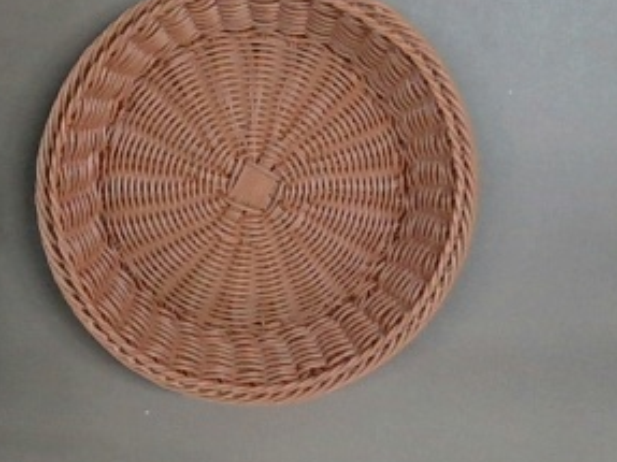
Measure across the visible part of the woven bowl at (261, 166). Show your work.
True span: about 28.8 cm
Opposite edges: (37, 186), (474, 186)
Span in pixels = 474 - 37 = 437 px
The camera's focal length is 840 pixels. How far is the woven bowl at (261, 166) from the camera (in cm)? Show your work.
Depth = focal length * true span / span in pixels = 840 * 28.8 / 437 = 55.4 cm
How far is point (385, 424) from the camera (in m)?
0.641
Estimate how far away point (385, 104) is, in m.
0.573
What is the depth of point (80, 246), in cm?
57.0
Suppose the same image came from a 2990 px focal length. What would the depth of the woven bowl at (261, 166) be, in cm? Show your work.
Depth = focal length * true span / span in pixels = 2990 * 28.8 / 437 = 197.1 cm
